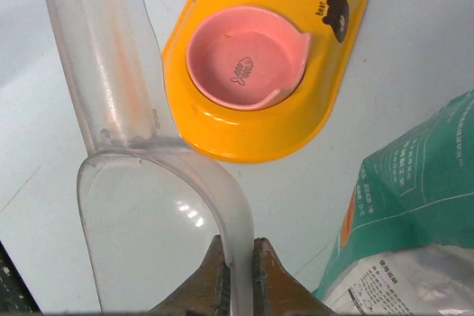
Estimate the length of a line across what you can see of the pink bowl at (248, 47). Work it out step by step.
Real span ≈ 12.8 cm
Edges: (189, 39), (301, 76)
Span in the image = √((301 - 189)² + (76 - 39)²) = 118 px
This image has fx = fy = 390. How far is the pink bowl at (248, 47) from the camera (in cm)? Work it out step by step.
Depth = focal length × real span / span in the image = 390 × 12.8 / 118 = 42.3 cm
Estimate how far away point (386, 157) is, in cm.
20.3
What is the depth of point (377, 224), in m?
0.221
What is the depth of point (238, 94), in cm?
43.2
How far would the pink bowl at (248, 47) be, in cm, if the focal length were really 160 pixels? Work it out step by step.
Depth = focal length × real span / span in the image = 160 × 12.8 / 118 = 17.4 cm
